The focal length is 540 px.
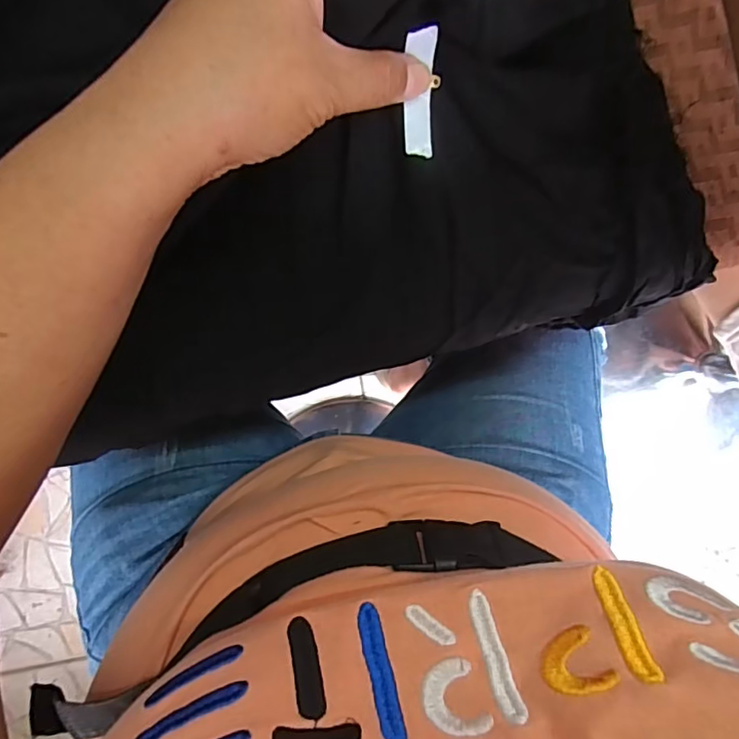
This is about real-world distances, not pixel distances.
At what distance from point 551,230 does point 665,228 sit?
2.48 inches

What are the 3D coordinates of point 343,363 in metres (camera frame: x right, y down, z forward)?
(-0.014, -0.003, 0.293)

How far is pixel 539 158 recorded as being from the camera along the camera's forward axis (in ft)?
0.82

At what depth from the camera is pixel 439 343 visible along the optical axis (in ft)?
0.95

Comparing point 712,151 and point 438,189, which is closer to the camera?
point 438,189

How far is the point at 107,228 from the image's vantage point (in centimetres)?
16.0

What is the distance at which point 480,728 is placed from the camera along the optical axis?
0.16m

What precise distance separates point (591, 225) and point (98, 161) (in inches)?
8.64

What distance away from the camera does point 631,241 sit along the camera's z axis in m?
0.27

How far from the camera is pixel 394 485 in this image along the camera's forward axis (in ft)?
0.90

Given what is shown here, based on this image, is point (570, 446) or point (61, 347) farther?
point (570, 446)

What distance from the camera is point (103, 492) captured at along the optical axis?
1.340ft

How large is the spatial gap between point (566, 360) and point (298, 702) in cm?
38.9

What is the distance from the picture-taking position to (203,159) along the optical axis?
166mm

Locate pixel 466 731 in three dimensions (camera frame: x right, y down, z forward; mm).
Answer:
(28, 105, 156)

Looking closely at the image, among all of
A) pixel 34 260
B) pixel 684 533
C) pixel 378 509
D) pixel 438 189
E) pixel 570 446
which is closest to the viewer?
pixel 34 260

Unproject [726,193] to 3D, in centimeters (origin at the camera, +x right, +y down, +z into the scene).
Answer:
(18.9, -9.3, 28.4)

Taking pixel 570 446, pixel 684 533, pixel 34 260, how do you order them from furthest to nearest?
pixel 684 533
pixel 570 446
pixel 34 260

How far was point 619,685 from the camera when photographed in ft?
0.50

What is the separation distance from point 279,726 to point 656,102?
0.31 m

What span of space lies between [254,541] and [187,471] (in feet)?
0.52

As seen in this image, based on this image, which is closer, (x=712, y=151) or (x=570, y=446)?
(x=712, y=151)

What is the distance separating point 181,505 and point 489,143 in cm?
31.1
